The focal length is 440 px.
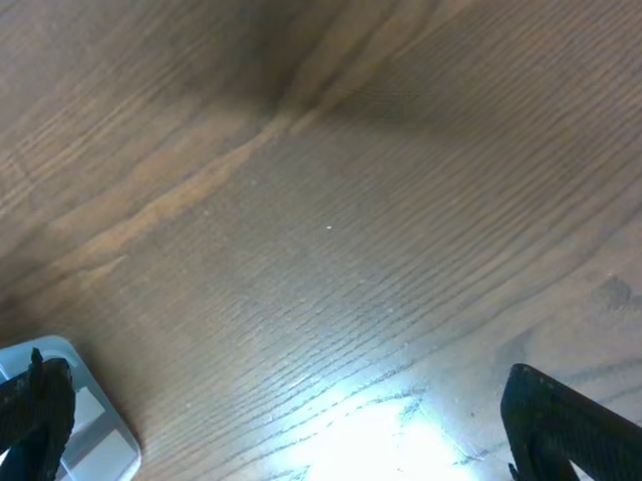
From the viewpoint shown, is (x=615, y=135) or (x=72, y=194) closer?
(x=615, y=135)

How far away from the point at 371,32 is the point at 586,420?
25.2 cm

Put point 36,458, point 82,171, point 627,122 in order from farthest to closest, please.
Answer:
1. point 82,171
2. point 627,122
3. point 36,458

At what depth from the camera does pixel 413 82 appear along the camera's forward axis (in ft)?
0.882

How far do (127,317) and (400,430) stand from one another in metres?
0.193

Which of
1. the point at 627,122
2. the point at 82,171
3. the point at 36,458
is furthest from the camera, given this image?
the point at 82,171

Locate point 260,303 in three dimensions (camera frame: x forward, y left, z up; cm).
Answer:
(27.9, 4.0, -4.1)

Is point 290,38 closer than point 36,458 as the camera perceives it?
No

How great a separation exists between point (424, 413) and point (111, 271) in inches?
8.82

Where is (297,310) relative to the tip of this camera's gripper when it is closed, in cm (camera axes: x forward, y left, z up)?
(18.3, 0.8, -1.0)

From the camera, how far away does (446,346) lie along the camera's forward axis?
27.2 cm

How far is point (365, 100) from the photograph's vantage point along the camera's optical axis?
0.271 meters

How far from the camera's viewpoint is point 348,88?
0.891 ft

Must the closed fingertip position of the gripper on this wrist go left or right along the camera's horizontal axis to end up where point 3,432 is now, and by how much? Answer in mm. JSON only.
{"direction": "left", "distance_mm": 46}

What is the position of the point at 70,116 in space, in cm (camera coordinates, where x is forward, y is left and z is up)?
(28.4, 17.3, 8.5)

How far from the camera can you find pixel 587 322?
0.874 ft

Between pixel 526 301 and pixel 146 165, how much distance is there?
25.5 cm

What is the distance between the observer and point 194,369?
0.930 feet

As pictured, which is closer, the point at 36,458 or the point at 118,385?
the point at 36,458

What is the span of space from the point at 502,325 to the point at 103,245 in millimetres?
262

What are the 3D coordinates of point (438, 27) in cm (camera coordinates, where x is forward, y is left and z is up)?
(26.7, -7.0, 12.9)

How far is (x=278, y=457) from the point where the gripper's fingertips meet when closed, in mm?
217

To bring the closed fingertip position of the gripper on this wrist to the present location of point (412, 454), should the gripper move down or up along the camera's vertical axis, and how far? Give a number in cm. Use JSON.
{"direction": "down", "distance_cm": 10.0}

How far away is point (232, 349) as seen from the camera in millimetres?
281

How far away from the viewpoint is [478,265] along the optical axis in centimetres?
27.0

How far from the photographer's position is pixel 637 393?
0.871 ft

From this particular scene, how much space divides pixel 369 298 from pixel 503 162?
114 millimetres
